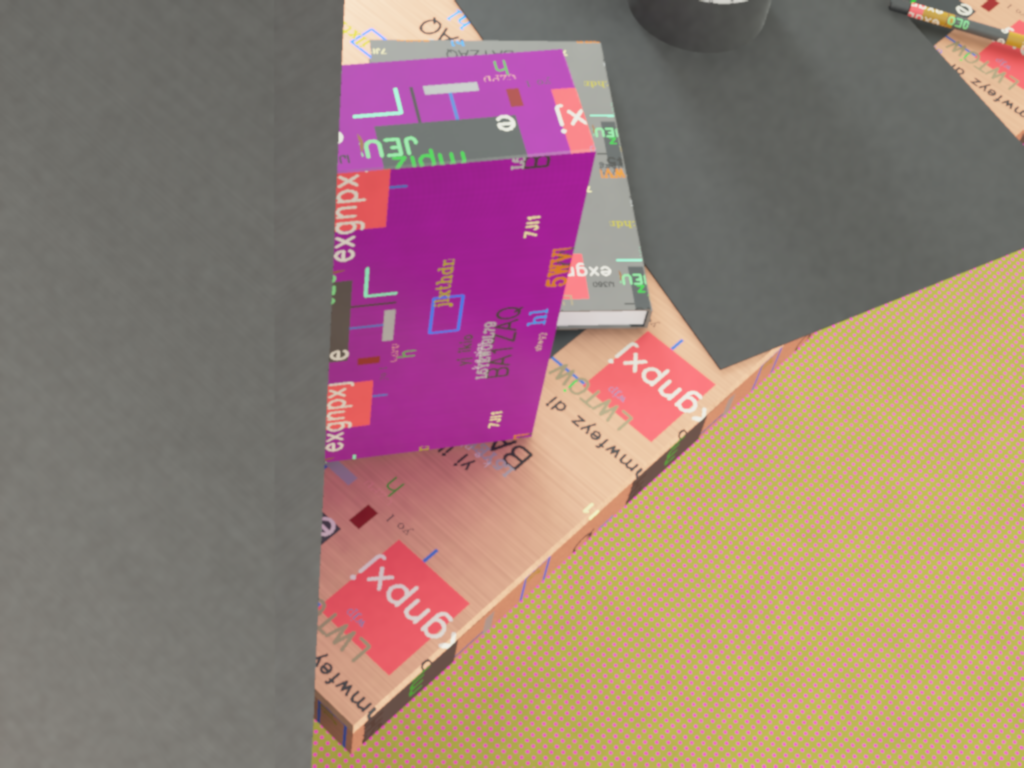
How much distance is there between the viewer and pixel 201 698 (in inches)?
26.37

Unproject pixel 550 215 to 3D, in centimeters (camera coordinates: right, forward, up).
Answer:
(1.6, 69.7, 7.1)

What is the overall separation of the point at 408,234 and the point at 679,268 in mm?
264

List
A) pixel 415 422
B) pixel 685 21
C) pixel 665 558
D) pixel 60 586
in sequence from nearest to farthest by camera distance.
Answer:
pixel 60 586 → pixel 415 422 → pixel 685 21 → pixel 665 558

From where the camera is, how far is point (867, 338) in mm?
2089

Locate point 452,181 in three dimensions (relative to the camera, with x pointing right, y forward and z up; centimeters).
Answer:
(-2.4, 66.6, 8.1)

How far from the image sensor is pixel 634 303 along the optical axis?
876 mm

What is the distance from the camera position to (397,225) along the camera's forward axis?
26.81 inches

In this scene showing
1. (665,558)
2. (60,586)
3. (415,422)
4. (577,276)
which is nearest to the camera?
(60,586)

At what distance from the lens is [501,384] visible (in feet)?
2.607

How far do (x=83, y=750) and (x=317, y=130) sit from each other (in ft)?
2.009

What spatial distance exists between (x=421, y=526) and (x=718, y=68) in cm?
37.2

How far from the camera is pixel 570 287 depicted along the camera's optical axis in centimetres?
87.7

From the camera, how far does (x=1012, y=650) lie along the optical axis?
6.086ft

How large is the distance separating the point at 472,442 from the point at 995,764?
1145mm

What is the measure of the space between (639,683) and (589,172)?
1176 millimetres

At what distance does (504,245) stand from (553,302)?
0.052 m

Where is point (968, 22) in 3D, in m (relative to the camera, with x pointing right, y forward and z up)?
(0.287, 1.048, 0.227)

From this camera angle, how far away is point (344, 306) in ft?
2.355

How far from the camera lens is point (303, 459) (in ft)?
1.591

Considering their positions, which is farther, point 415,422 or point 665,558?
point 665,558

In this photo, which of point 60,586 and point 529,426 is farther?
point 529,426

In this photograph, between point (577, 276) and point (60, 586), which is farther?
point (577, 276)
